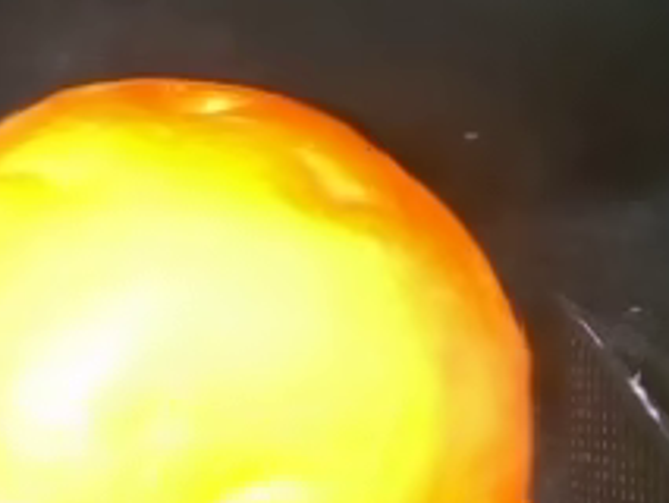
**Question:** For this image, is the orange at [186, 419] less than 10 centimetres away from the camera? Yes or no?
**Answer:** Yes

